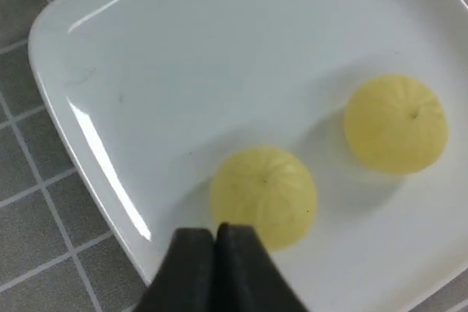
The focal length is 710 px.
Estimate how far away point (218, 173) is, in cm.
36.8
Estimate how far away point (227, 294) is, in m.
0.093
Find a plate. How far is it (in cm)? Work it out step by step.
Pixel: (206, 50)
Edges: (114, 233), (462, 1)
Apparent span = √((462 − 114)² + (233 − 1)²) = 418 px
Actual span ≈ 24.1 cm
Distance from the camera = focal length × actual span ÷ apparent span = 710 × 24.1 ÷ 418 = 40.9 cm
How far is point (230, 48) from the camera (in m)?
0.411
